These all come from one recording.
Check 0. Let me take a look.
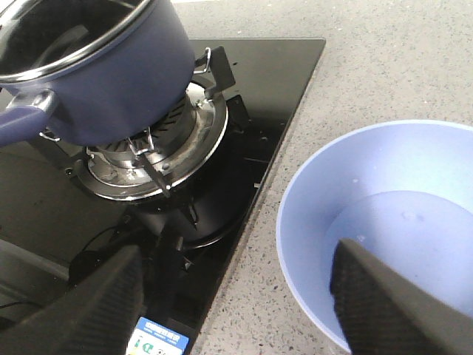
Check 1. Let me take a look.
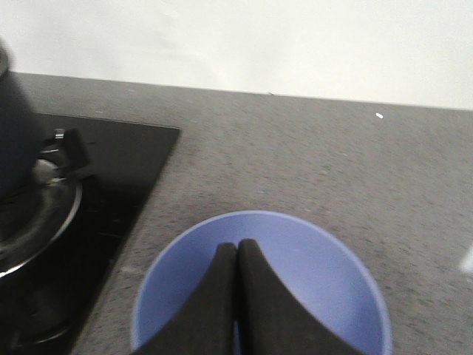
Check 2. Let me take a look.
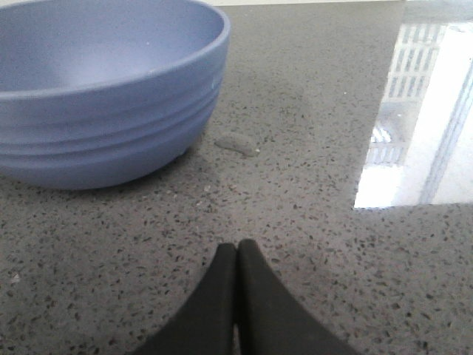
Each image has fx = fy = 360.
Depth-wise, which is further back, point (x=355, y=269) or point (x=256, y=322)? point (x=355, y=269)
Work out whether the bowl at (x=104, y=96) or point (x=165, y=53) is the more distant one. point (x=165, y=53)
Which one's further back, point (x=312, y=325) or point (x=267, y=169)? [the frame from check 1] point (x=267, y=169)
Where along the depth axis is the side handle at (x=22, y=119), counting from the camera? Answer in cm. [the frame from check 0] 25.0
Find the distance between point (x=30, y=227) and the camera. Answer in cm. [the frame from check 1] 34.2
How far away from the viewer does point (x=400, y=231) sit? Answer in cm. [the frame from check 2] 17.0
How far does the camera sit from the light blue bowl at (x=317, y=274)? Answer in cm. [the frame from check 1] 26.7
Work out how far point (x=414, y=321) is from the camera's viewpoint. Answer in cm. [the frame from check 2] 13.5
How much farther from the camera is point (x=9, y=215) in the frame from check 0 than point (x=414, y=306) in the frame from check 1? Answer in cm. 10.2
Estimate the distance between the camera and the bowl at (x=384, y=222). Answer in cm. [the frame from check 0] 26.1
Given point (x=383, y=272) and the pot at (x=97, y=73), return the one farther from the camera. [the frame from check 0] pot at (x=97, y=73)
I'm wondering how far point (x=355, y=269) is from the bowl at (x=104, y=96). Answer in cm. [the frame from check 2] 12.1
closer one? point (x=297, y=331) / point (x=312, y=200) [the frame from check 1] point (x=297, y=331)
